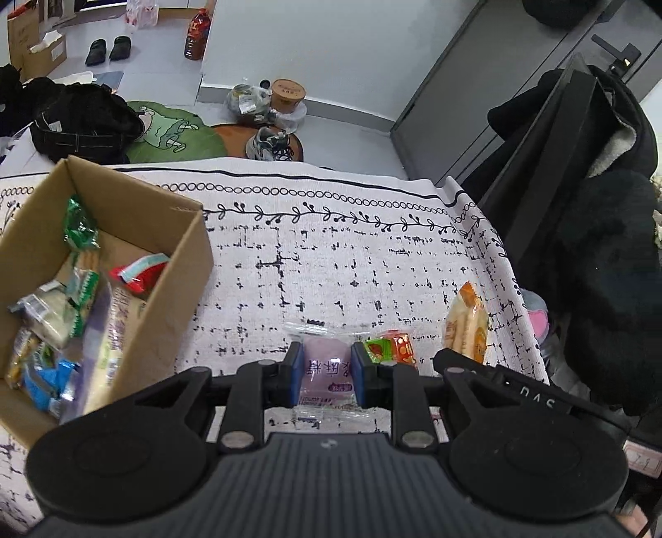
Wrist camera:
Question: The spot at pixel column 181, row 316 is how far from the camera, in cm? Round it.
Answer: 21cm

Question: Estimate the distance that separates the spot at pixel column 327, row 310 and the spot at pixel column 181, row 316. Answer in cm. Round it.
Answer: 14cm

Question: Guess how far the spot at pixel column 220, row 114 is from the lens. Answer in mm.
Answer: 1035mm

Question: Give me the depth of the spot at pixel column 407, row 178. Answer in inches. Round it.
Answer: 50in

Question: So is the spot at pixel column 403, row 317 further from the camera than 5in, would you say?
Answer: yes

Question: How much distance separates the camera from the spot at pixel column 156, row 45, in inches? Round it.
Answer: 45in

